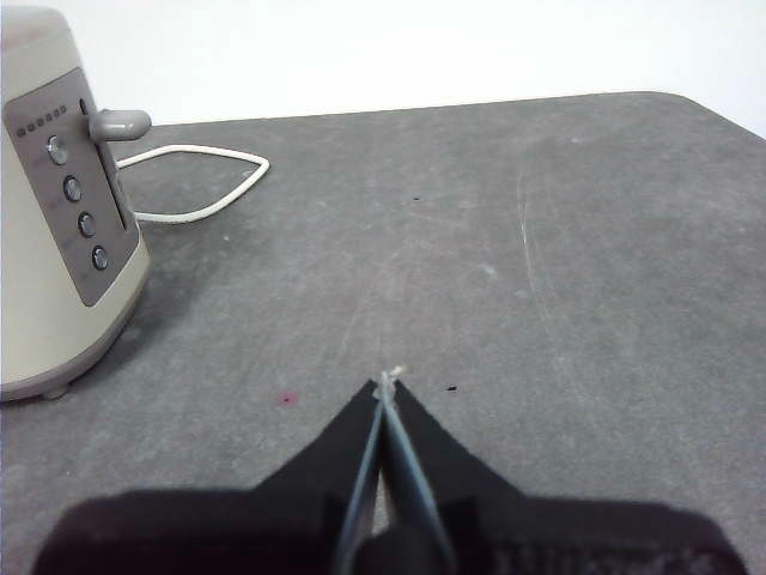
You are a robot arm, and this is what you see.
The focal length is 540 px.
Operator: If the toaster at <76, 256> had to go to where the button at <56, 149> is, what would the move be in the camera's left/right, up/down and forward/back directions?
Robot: Left: 2 millimetres; up: 53 millimetres; back: 13 millimetres
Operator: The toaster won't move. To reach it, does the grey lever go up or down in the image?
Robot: Down
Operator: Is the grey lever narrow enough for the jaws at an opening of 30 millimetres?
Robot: Yes
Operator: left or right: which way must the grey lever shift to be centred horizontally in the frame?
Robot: Right
